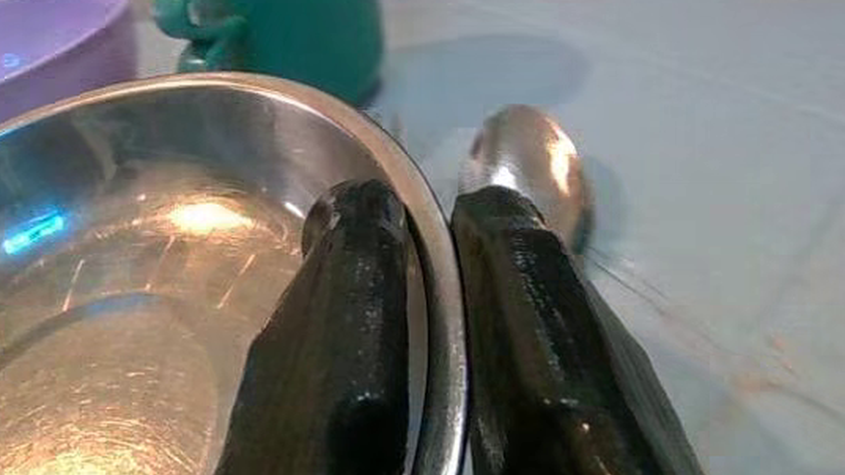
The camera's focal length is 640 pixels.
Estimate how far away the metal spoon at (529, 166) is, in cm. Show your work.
Real span ≈ 4.1 cm
Opposite edges: (475, 138), (592, 199)
Span in the image = √((592 - 475)² + (199 - 138)²) = 132 px
Distance from the camera = focal length × real span / span in the image = 640 × 4.1 / 132 = 19.9 cm
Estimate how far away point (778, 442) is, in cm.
13.2
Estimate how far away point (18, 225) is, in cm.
16.8
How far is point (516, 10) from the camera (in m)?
0.333
